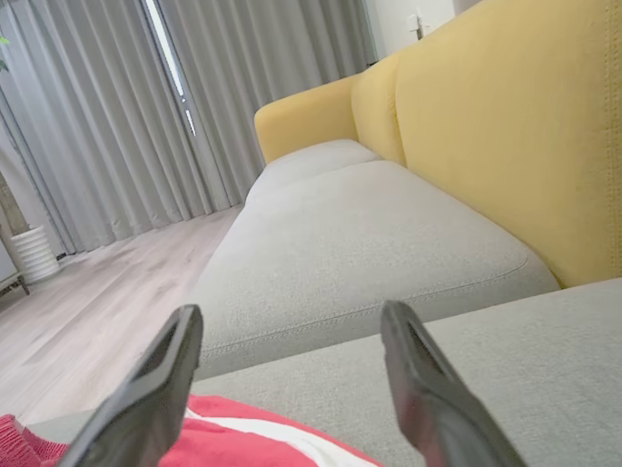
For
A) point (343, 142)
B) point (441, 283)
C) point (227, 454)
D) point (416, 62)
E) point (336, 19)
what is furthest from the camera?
point (336, 19)

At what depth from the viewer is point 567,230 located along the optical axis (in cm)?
57.3

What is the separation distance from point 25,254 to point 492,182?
123.19 inches

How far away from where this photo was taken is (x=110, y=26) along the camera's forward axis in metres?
3.375

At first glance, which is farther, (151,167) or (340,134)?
(151,167)

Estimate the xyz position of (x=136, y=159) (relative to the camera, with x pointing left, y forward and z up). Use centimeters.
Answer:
(140.3, 361.1, 59.2)

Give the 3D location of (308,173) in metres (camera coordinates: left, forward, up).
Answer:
(0.012, 1.689, 0.216)

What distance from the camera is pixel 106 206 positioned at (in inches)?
145.31

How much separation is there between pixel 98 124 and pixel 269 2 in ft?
5.203

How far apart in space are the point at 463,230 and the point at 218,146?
3.131 meters

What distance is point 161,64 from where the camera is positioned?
3.457 meters

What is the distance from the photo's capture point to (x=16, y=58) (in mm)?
3402

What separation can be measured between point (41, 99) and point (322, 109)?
2330 mm

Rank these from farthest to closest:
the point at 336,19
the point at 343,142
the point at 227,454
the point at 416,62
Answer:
the point at 336,19
the point at 343,142
the point at 416,62
the point at 227,454

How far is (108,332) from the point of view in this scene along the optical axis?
1.697 m

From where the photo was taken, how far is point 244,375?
0.423m

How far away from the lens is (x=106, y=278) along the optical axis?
2.549 metres

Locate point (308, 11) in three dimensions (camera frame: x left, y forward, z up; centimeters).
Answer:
(2.6, 337.4, 157.5)

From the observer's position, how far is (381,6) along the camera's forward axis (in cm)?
278.8

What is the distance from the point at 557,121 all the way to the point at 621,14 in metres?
0.121

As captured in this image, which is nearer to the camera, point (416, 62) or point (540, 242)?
point (540, 242)

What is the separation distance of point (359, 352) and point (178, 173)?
347.5cm

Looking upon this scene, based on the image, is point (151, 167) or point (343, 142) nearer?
point (343, 142)
